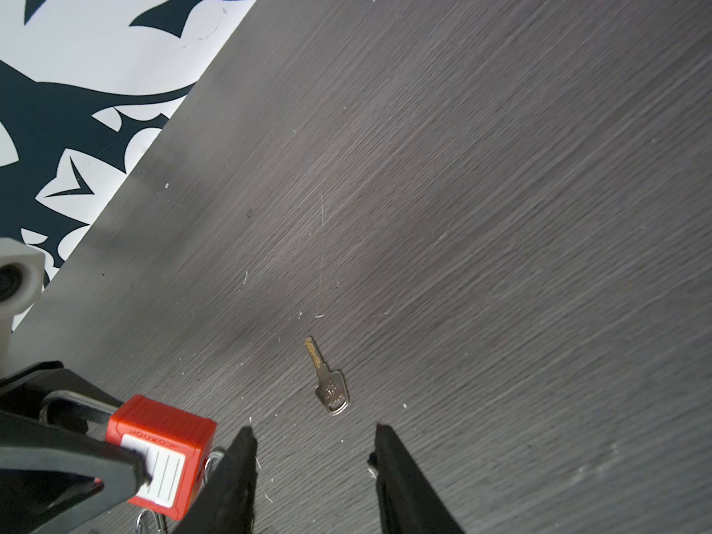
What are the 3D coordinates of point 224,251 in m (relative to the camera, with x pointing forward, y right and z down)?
(0.287, -0.133, -0.015)

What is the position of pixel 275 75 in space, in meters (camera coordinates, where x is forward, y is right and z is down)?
(0.321, -0.089, -0.196)

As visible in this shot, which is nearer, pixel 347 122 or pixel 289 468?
pixel 289 468

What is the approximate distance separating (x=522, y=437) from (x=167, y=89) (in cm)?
56.3

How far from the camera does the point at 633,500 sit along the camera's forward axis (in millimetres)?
139

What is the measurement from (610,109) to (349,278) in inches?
6.62

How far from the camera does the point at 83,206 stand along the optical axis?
465 mm

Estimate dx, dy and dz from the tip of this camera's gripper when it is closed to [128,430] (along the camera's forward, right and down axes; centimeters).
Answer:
(2.9, -8.8, 1.8)

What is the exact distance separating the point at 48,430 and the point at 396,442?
0.499ft

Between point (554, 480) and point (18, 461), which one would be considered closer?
point (18, 461)

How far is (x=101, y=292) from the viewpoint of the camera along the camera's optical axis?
383 millimetres

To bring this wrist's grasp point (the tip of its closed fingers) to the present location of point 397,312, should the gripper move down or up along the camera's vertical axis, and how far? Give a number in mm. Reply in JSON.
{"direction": "up", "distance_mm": 24}

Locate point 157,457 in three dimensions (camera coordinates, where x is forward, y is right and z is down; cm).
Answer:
(12.4, -9.0, 8.1)

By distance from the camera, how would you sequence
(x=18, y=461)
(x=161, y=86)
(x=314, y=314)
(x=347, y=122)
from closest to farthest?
(x=18, y=461), (x=314, y=314), (x=347, y=122), (x=161, y=86)

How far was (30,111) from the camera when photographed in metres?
0.353

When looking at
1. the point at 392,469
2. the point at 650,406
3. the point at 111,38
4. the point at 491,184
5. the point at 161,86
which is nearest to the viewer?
the point at 392,469

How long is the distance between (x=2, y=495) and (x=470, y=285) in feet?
0.803

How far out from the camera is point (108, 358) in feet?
1.096

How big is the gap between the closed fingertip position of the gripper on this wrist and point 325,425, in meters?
0.117

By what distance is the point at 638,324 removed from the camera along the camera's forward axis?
153 mm

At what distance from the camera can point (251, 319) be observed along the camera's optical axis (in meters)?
0.250

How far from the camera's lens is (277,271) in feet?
0.824

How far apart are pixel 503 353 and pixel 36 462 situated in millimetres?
222

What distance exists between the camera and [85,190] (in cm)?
45.0

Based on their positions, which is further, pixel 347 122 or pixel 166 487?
pixel 347 122

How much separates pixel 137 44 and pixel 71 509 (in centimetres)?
49.5

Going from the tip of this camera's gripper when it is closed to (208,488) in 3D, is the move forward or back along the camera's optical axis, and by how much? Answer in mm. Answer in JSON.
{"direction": "back", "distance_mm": 24}
